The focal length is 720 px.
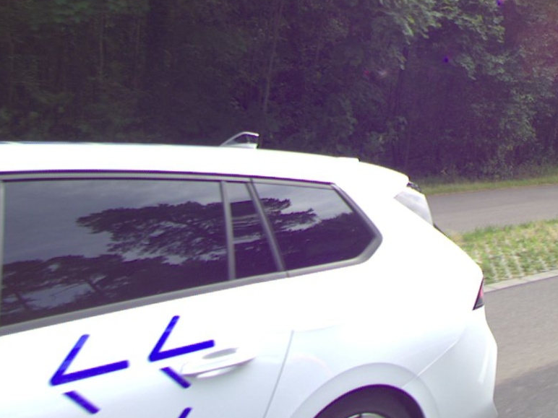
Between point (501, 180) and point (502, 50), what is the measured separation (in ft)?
9.13

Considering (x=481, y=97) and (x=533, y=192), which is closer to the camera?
(x=533, y=192)

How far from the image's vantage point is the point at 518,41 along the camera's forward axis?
15582mm

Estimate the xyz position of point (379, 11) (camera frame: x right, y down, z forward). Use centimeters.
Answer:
(178, -338, 1242)

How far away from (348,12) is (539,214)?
467 cm

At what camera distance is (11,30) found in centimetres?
2147

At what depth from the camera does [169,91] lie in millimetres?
15934

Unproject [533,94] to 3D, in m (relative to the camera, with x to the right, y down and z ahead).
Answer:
(5.47, -2.34, 14.77)

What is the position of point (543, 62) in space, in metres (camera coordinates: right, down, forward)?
(6.20, -3.28, 15.96)

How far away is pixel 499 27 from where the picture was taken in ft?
55.5

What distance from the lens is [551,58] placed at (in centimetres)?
1822

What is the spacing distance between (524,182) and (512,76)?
7.15 ft

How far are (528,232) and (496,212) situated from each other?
5.61ft

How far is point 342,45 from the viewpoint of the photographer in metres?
12.4

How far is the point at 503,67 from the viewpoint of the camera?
1471 cm

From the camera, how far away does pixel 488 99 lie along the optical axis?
1725cm

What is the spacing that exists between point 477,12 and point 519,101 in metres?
2.11

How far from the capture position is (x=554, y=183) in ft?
48.1

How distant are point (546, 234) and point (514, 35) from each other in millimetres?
8282
